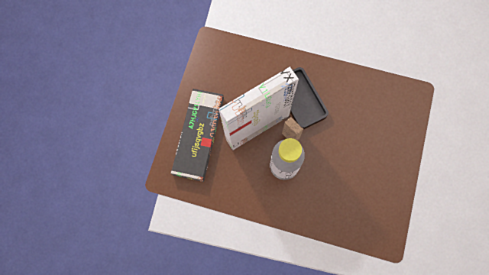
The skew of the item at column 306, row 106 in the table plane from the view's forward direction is 22°.
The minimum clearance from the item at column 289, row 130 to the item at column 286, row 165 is 1.3 centimeters.
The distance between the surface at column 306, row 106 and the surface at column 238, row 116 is 18.9 centimeters.
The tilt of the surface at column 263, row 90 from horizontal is 0°.
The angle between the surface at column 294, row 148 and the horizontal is 0°.
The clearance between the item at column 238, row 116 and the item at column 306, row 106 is 0.5 centimeters.
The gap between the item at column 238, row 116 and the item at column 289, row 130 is 1.6 centimeters.
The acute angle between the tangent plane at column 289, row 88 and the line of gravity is 1°.
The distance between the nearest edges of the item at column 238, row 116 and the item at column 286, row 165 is 4.1 centimeters.
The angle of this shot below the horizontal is 75°.
